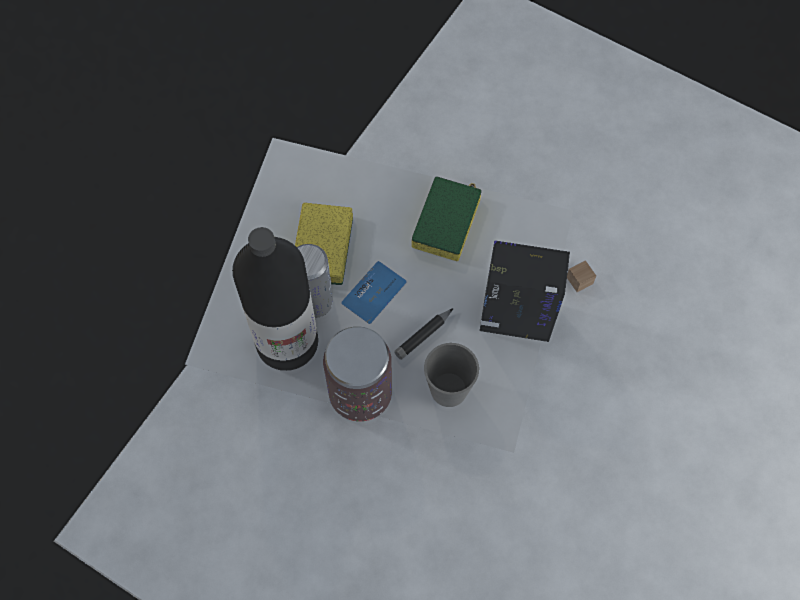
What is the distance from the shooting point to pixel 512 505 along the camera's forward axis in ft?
4.66

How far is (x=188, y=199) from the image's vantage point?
2.35 meters

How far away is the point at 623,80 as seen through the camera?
1.70 metres

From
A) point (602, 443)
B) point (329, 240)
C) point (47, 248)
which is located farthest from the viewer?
point (47, 248)

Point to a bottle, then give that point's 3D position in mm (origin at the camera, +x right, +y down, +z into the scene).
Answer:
[276, 300], at (-147, 1, 1286)

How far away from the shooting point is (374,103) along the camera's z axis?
2.45m

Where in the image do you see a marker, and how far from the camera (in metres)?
[422, 334], 1.503 metres

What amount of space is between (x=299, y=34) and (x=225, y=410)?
4.294ft

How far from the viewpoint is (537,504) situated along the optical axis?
1.42 metres

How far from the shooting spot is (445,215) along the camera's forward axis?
5.135ft

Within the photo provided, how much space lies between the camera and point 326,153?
64.64 inches

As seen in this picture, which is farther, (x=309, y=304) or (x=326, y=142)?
(x=326, y=142)

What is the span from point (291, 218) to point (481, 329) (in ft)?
1.08

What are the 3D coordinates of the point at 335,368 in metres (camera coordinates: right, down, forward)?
(-0.080, 0.085, 1.349)

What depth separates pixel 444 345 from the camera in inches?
56.05

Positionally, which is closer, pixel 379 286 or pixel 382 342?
pixel 382 342

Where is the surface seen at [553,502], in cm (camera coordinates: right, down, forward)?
(20.2, 26.6, 142.2)

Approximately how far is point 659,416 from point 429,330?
335 millimetres

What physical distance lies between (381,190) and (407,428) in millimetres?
372
